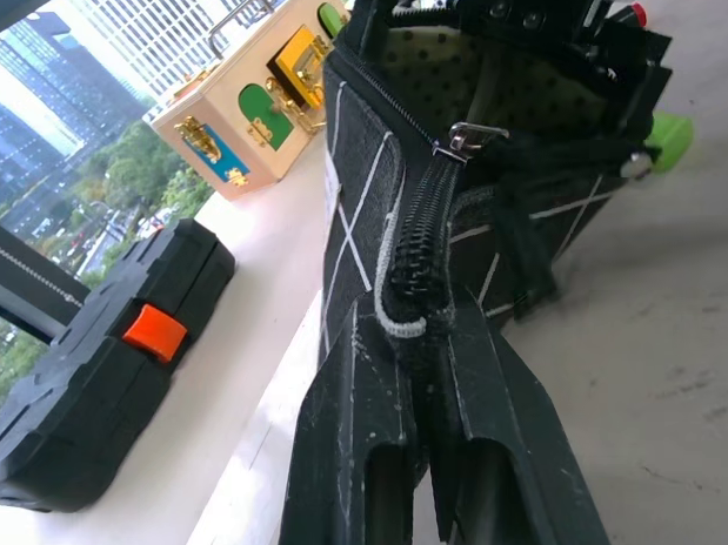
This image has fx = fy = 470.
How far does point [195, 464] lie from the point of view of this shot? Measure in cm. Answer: 24.0 cm
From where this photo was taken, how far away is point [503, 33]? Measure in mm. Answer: 145 mm
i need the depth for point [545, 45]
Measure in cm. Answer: 14.1 cm
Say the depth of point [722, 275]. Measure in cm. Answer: 14.9 cm
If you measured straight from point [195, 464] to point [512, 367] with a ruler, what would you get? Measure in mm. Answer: 221 mm
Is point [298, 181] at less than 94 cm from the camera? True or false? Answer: True
